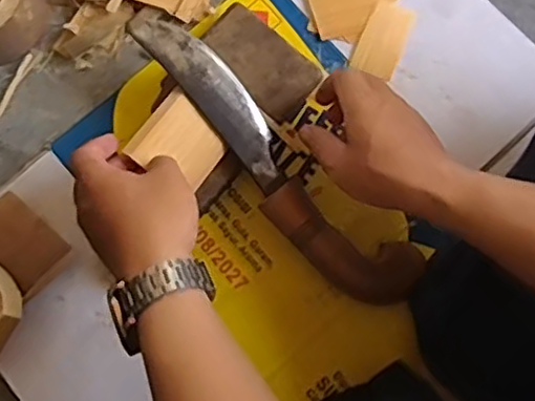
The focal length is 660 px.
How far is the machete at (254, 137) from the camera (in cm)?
56.0
